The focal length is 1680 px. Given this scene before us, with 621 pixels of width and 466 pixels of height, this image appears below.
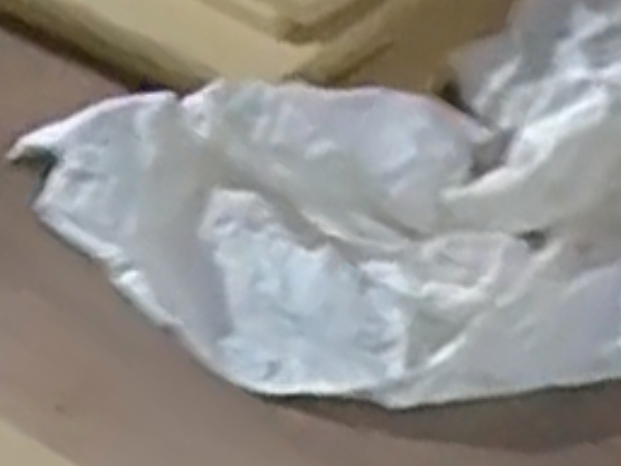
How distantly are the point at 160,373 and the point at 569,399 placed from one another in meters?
0.21

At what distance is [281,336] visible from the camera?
901 mm

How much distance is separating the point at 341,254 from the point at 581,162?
0.14 m

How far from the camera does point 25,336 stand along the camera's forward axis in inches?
35.93

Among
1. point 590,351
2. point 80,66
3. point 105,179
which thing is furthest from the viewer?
point 80,66

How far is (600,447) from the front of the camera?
842mm

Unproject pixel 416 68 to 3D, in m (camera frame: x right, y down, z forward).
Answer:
(0.073, -0.113, 1.167)

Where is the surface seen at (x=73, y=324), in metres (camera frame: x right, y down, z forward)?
(-0.130, 0.050, 0.914)

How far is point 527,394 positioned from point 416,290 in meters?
0.08

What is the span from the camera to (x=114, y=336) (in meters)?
0.90

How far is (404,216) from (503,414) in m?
0.12

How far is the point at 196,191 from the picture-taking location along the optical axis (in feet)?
3.06

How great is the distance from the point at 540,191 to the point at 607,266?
59mm

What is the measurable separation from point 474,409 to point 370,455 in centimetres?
6.0

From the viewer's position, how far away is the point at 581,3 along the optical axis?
1.10 metres

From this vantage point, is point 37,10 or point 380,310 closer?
point 380,310

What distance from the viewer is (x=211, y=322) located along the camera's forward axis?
912 mm

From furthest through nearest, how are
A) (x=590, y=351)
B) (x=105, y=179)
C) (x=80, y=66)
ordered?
1. (x=80, y=66)
2. (x=105, y=179)
3. (x=590, y=351)

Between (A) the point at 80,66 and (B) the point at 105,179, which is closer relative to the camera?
(B) the point at 105,179

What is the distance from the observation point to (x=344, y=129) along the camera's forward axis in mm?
916

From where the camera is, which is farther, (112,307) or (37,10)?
(37,10)

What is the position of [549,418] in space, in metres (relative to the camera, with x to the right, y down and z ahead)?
(0.119, 0.093, 0.847)

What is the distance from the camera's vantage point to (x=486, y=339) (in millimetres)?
844
